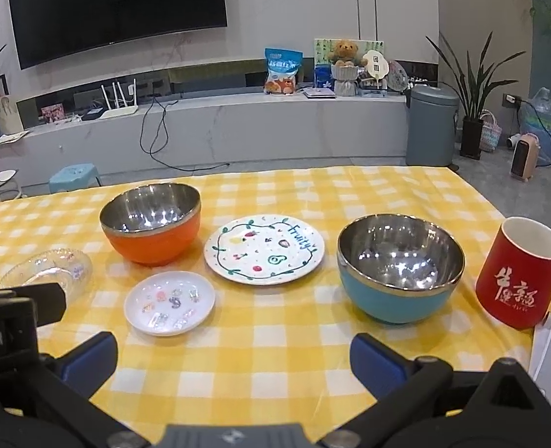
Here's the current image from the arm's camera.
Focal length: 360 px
Prompt: What's the range from the camera to the red mug at (x=522, y=274) (cm)? A rough figure will do. Answer in JSON.
Response: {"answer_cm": 29}

Prompt: What's the range from the camera to the small white dish at (x=170, y=302) (cm)? A rough figure will do. Answer in JSON.
Response: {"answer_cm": 37}

Prompt: What's the range from the camera to the spot at pixel (x=43, y=224) (cm)? A rough figure will do. Answer in JSON.
Response: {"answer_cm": 54}

Prompt: What's the range from the camera to the blue steel-lined bowl at (x=401, y=267) (cm)? A rough figure will do. Answer in JSON.
Response: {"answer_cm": 35}

Prompt: What's the range from the camera to the spot at pixel (x=56, y=350) (cm)? A rough figure will do. Answer in JSON.
Response: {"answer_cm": 31}

Prompt: What's the range from the camera to the spot at pixel (x=234, y=227) (cm)? A rough figure will do. Answer in JSON.
Response: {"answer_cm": 49}

Prompt: What's the z-distance of the white painted plate at (x=265, y=249) from the camera (cm)? A rough figure will do. Answer in JSON.
Response: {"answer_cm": 45}

